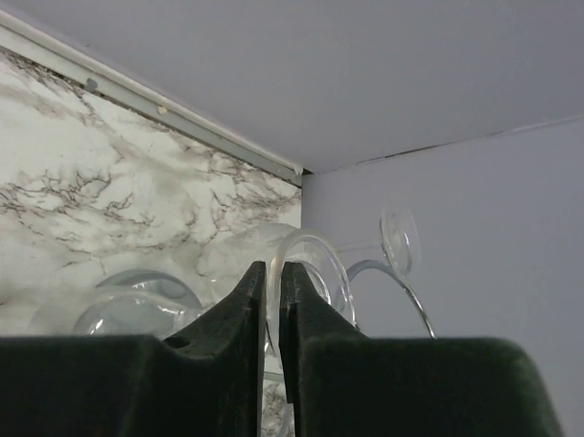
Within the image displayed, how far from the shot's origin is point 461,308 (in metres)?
0.48

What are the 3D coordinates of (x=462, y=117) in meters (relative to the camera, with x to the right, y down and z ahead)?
(0.209, -0.124, 0.460)

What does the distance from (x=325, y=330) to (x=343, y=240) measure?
0.53 metres

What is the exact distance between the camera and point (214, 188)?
0.45 metres

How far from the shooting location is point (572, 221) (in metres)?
0.43

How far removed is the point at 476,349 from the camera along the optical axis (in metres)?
0.03

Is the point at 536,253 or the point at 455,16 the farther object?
the point at 536,253

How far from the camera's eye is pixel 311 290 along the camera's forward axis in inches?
4.25

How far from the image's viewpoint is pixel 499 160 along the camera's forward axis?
0.49 meters

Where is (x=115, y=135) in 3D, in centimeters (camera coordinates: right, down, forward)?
(-16.7, -7.9, 35.7)

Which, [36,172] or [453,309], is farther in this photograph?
[453,309]

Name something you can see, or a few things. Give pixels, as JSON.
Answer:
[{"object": "wine glass", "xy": [312, 235]}]

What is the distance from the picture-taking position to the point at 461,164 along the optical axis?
1.699ft

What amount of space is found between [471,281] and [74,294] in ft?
1.46

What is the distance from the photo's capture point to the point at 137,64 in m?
0.37

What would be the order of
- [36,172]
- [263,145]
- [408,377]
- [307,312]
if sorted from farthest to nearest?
[263,145] → [36,172] → [307,312] → [408,377]

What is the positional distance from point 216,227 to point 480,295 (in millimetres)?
340

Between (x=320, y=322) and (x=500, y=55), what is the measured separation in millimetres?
365
